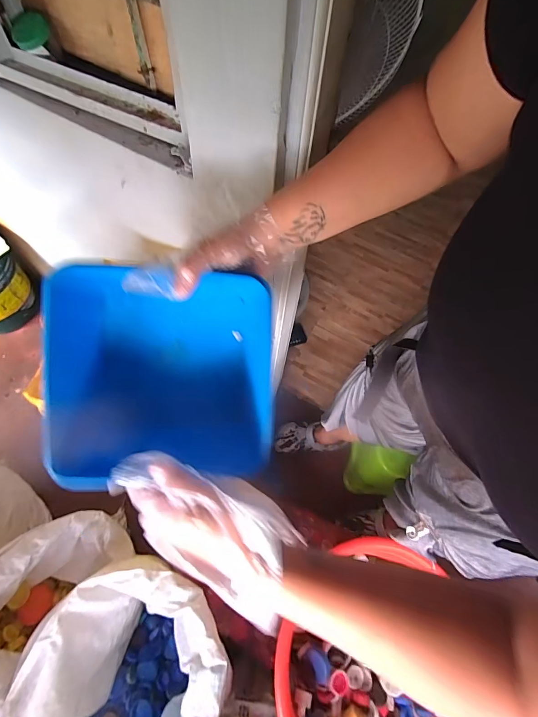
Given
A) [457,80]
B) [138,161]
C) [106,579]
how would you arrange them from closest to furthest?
[457,80] < [138,161] < [106,579]

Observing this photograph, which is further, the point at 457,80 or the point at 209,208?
the point at 209,208

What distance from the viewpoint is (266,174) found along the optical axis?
0.362m

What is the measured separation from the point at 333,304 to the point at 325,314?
5.6 cm

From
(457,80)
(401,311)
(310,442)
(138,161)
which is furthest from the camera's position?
(401,311)

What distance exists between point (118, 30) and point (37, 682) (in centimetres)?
96.7

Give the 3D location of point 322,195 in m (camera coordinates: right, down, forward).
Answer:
(0.047, -0.145, 0.294)

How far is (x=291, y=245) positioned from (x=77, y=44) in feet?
1.441

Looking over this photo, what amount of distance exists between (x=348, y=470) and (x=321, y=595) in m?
0.880

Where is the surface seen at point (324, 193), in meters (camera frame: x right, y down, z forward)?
(0.049, -0.146, 0.294)

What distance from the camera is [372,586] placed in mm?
267

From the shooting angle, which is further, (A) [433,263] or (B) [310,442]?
(A) [433,263]

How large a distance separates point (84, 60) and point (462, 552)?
89.0 centimetres

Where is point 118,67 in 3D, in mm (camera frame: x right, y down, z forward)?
(-202, -395, 435)

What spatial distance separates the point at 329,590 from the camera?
0.261m

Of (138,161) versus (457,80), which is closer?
(457,80)

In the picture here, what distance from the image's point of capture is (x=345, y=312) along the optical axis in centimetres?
136.3

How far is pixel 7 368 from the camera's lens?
1136 mm

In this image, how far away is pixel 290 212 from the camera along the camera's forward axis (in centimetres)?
30.0

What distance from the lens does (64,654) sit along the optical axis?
623mm

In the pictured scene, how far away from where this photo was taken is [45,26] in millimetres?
422

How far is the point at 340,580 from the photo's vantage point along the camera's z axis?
0.881 ft

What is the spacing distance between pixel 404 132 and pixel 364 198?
0.188ft
